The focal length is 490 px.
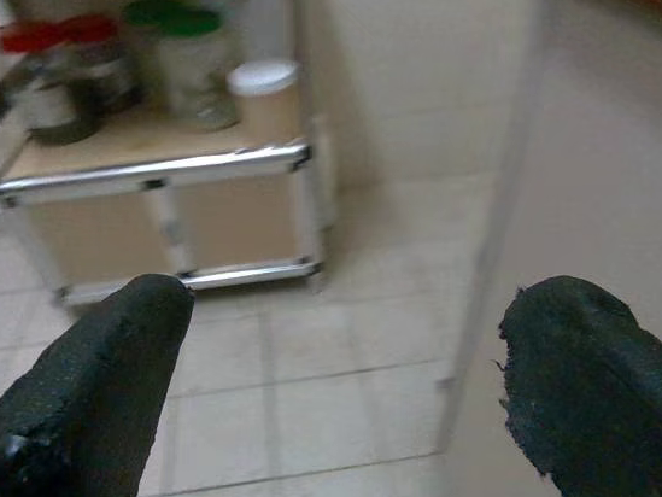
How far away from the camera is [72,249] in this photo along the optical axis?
99.7 centimetres

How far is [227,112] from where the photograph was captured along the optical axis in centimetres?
95.6

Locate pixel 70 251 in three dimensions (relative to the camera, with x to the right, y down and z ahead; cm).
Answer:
(-55.1, 0.7, 99.9)

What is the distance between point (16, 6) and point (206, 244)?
0.58 meters

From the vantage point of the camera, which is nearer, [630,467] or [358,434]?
[630,467]

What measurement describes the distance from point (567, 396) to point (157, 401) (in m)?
0.07

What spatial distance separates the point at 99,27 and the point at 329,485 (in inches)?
36.85

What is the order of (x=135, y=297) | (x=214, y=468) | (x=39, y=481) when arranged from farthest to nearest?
(x=214, y=468), (x=135, y=297), (x=39, y=481)

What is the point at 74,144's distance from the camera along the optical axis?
951mm

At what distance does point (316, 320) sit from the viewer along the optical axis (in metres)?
1.05

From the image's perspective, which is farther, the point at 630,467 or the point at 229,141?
the point at 229,141

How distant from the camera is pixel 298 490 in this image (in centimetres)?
80.3

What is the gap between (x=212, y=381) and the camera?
0.95 metres

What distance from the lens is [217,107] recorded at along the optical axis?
0.95 m

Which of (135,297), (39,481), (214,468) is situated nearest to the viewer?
(39,481)

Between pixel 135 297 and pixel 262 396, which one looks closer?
pixel 135 297

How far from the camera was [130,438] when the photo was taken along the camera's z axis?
73 millimetres

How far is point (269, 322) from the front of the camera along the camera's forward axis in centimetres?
105.6

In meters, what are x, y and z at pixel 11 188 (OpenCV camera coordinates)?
(-0.592, -0.110, 0.870)

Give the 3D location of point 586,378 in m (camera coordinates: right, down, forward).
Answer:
(0.039, 0.020, 0.074)

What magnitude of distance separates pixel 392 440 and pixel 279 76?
0.67 m

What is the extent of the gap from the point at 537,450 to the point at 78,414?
0.246 feet

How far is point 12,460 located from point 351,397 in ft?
2.94
